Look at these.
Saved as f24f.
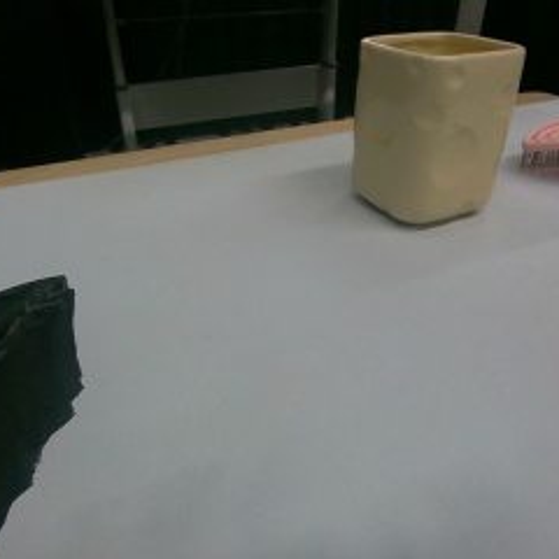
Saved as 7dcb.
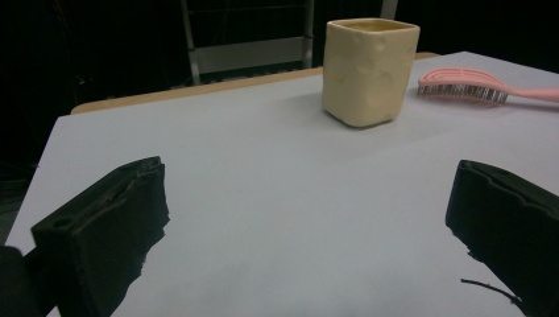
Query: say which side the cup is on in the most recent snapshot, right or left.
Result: right
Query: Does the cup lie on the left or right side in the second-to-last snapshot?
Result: right
